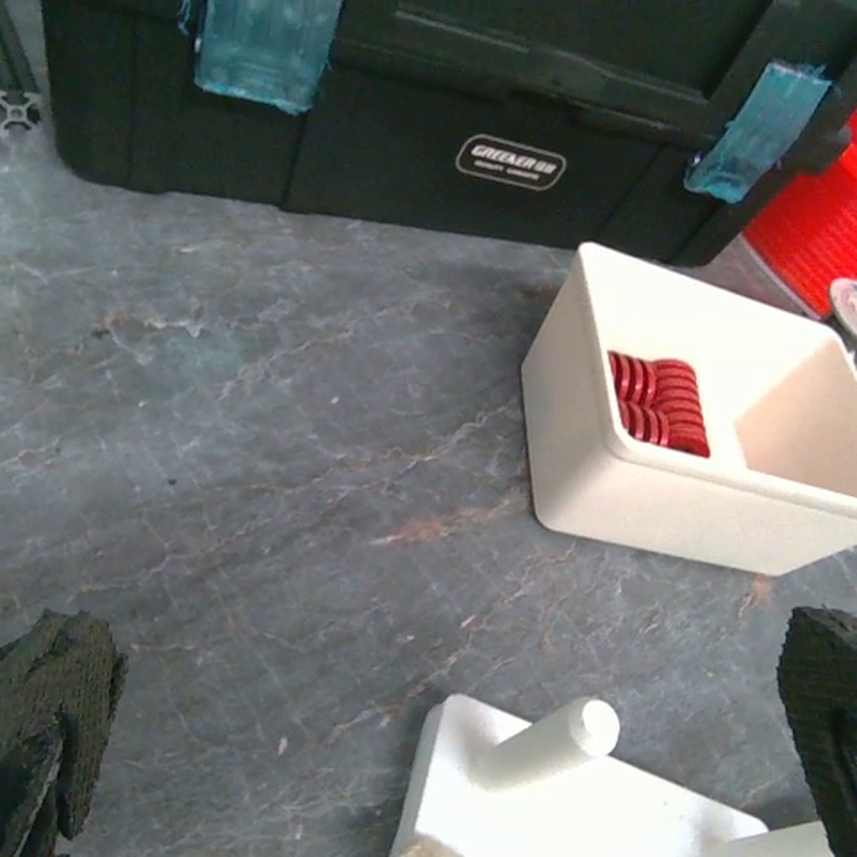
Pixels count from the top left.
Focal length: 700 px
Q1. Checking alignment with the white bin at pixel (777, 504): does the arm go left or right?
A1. right

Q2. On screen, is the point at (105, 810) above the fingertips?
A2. no

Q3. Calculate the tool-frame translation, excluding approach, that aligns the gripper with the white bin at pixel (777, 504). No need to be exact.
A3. 12 centimetres to the right, 7 centimetres down

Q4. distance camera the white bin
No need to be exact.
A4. 27 centimetres

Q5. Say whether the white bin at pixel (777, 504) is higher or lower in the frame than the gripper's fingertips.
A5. higher

